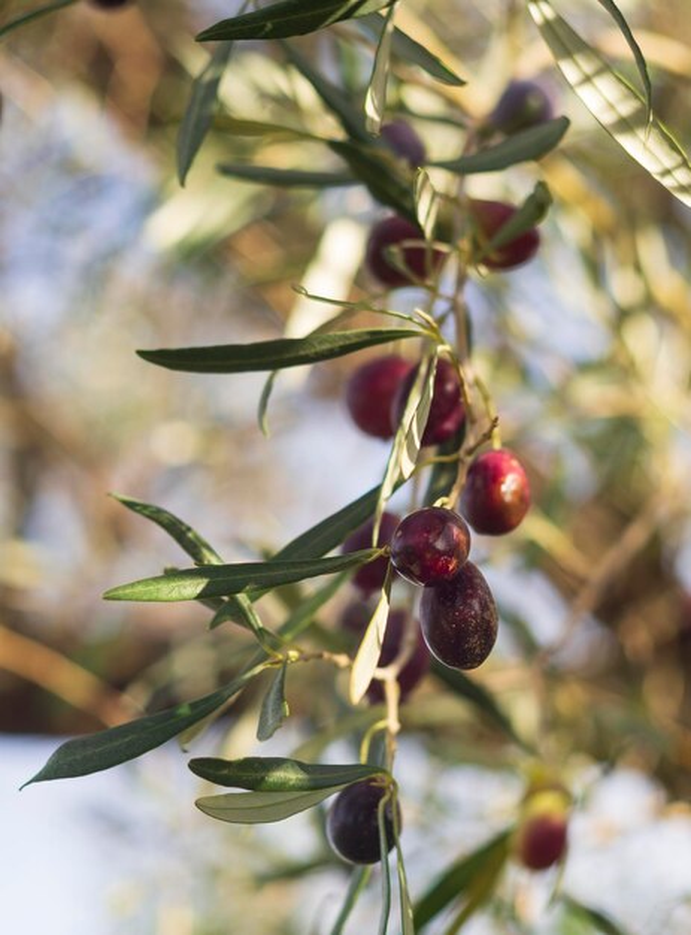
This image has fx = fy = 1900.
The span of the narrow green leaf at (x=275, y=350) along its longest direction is 5.6 cm.
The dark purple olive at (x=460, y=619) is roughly 1.5 cm across.
